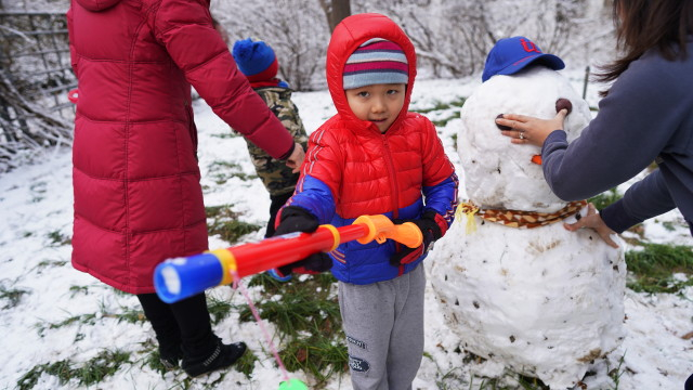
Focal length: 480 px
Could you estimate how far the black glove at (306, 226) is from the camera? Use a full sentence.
Judging by eye, the black glove at (306, 226) is 985mm from the camera.

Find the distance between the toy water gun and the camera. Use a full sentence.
The distance from the camera to the toy water gun is 863mm.

